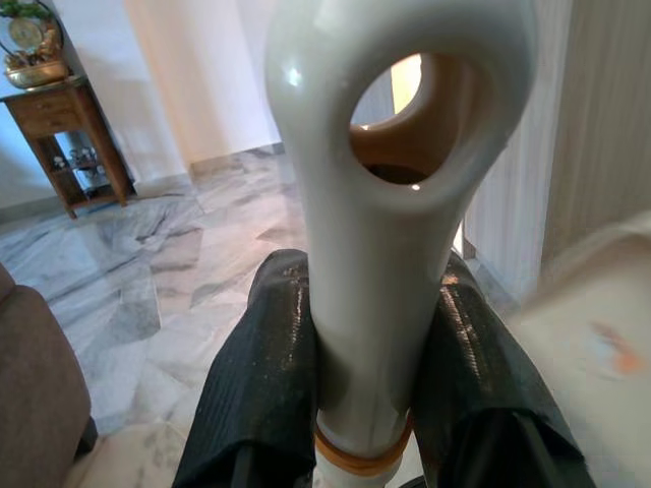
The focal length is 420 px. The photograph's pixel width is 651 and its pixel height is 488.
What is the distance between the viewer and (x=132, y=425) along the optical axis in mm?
1009

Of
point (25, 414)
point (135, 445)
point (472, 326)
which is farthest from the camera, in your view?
point (135, 445)

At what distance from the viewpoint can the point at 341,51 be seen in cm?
6.1

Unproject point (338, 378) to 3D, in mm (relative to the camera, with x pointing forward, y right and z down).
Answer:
(71, 2, 24)

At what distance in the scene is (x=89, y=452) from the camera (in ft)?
3.14

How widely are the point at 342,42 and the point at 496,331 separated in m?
0.05

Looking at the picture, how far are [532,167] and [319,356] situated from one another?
921mm

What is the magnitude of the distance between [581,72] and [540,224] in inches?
11.86

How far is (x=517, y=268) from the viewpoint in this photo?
102.2 centimetres

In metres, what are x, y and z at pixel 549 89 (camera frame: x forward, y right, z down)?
(0.771, 0.413, -0.284)

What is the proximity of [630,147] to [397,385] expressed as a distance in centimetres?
96.0

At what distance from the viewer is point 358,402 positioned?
0.07 metres

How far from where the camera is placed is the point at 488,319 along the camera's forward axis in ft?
0.23

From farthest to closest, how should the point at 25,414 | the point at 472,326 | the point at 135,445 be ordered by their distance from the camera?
the point at 135,445 > the point at 25,414 > the point at 472,326

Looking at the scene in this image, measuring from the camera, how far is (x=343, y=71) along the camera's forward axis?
0.06 m

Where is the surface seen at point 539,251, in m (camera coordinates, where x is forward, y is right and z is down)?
(0.903, 0.462, 0.022)

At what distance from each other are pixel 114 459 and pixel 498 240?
1.07m

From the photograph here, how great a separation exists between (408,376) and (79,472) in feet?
3.72

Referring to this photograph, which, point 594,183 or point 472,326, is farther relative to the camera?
point 594,183

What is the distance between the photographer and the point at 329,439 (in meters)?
0.08

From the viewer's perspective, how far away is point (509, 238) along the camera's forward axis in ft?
3.37

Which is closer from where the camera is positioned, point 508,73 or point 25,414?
point 508,73
